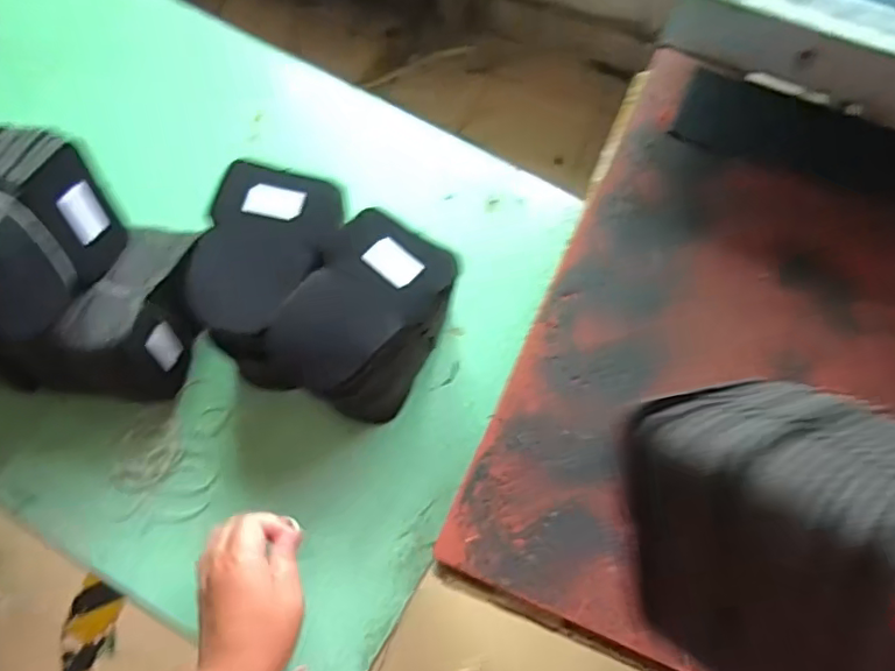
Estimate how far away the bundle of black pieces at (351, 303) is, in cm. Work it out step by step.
Edges: (414, 232), (316, 397)
True span ≈ 16.1 cm
Span in the image = √((414 − 316)² + (397 − 232)²) = 192 px
Focal length ≈ 650 px
Distance = focal length × true span / span in the image = 650 × 16.1 / 192 = 54.5 cm
